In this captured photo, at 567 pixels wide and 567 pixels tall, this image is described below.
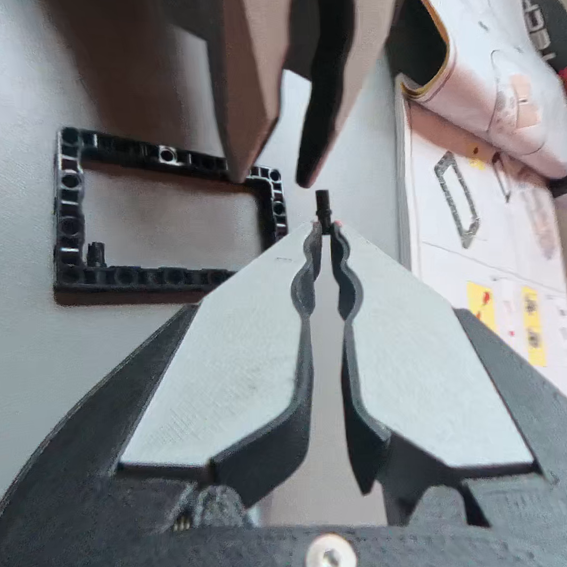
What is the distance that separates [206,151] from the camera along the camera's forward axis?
0.612 feet

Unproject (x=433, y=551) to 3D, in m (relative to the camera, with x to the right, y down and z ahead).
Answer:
(0.018, 0.032, 0.050)

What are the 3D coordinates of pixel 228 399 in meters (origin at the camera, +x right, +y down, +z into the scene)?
(-0.009, 0.020, 0.076)

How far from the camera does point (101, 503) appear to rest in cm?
6.3

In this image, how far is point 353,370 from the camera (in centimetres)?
8.0

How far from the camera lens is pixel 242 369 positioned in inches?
3.23

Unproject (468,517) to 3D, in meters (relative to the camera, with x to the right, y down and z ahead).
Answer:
(0.026, 0.033, 0.058)

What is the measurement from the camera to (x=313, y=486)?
0.178 m

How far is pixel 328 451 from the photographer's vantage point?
0.612 ft

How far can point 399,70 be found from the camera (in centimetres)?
28.0

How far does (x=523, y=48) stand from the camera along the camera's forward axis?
332 mm

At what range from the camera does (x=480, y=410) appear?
0.231ft
